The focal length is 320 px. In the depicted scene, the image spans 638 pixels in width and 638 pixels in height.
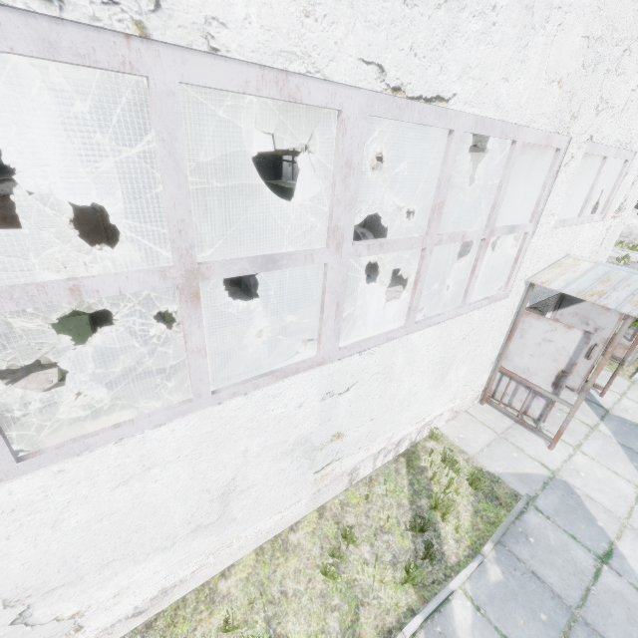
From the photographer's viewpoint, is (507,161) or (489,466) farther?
(489,466)

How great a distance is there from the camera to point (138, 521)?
2.88m

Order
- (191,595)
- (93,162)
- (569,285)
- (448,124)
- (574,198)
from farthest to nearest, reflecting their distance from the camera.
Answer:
(574,198) → (93,162) → (569,285) → (191,595) → (448,124)

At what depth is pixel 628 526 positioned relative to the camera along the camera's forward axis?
495 centimetres

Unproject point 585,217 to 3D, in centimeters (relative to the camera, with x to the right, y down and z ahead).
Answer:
(527, -200, 630)

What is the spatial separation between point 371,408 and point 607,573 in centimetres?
389

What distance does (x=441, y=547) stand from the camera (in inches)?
176

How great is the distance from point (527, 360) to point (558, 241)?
7.76ft

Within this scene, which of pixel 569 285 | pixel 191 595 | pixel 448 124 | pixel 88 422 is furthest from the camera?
pixel 569 285

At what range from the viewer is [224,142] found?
60.6ft

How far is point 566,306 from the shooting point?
7648 mm

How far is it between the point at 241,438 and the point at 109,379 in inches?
204

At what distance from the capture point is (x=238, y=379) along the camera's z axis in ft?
9.90

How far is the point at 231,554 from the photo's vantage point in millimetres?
4012

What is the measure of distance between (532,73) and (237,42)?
3356mm

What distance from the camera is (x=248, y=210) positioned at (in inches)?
418

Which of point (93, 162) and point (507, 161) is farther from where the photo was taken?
point (93, 162)

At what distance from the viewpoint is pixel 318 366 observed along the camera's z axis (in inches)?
137

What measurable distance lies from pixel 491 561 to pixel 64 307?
8843 millimetres

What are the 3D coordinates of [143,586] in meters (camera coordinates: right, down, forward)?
(-1.82, 2.77, 3.30)

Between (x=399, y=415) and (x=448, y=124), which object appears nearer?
(x=448, y=124)

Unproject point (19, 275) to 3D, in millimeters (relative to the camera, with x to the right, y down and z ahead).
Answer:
(-6302, -912, 6711)

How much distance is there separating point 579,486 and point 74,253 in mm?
10966
